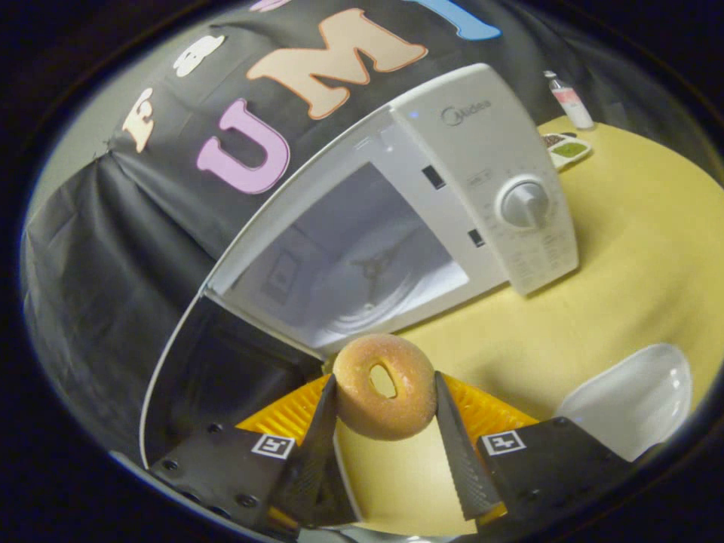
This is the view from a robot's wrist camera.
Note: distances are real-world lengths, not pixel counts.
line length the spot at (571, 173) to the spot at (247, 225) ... 49.2 centimetres
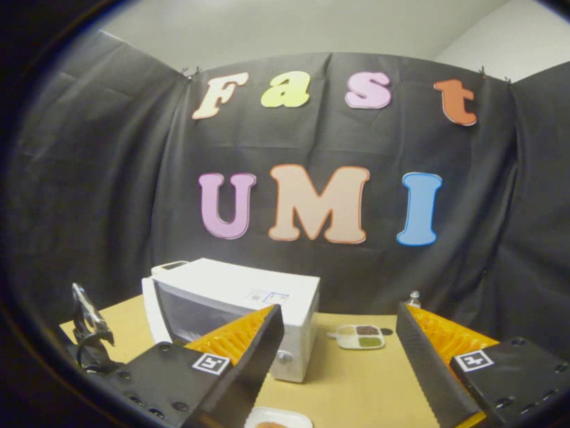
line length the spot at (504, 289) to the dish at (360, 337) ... 62.9 centimetres
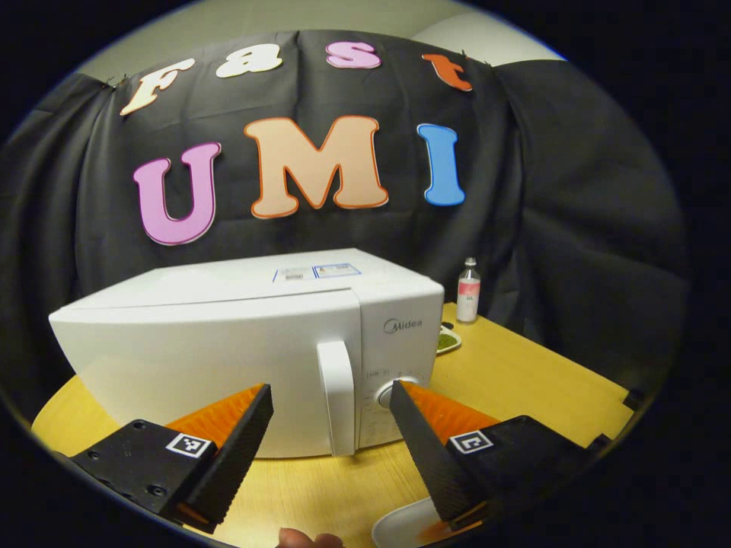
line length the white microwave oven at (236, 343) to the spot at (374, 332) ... 10.2 centimetres
